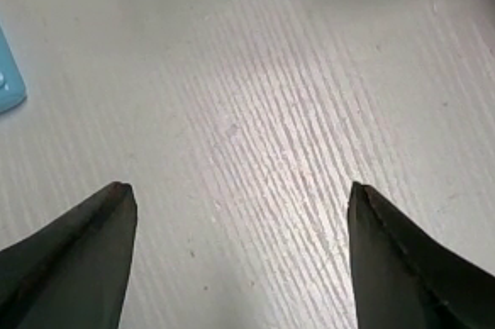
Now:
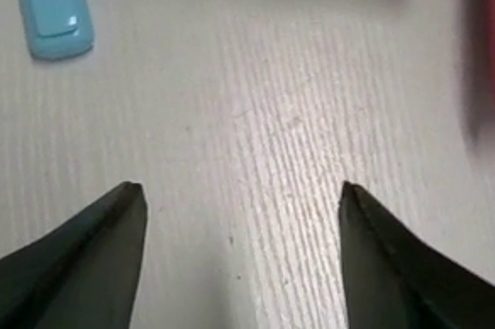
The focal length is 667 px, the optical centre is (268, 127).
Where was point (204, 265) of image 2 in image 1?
[171, 283]
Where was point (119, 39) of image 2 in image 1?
[51, 85]
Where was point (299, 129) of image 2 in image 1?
[238, 136]
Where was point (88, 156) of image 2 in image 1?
[42, 202]
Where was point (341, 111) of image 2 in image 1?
[276, 110]
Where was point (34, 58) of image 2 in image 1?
out of view
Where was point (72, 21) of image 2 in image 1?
out of view
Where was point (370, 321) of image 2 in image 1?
on the gripper
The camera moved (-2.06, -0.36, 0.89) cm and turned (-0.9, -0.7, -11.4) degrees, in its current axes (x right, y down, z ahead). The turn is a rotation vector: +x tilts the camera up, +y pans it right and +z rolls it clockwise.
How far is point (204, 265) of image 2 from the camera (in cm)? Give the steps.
In image 1: (171, 283)
Lens distortion: small
With the camera's turn undone = (171, 283) rotated by (0.9, 0.7, 11.4) degrees = (152, 250)
Disparity in x = 152 − 204 = -52 px
Pixels from centre = 152 − 268 = -116 px
Depth = (focal length × move right − pixels from centre × move ahead) / disparity = (667 × (-2.06) − (-116) × 0.89) / (-52) = (-1374.02 − (-103.24)) / (-52) = -1270.78 / (-52) = 24.4 cm
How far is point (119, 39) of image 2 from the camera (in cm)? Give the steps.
In image 1: (51, 85)
Lens distortion: small
With the camera's turn undone = (51, 85) rotated by (0.9, 0.7, 11.4) degrees = (73, 34)
Disparity in x = 73 − 119 = -46 px
Pixels from centre = 73 − 268 = -195 px
Depth = (focal length × move right − pixels from centre × move ahead) / disparity = (667 × (-2.06) − (-195) × 0.89) / (-46) = (-1374.02 − (-173.55)) / (-46) = -1200.47 / (-46) = 26.1 cm
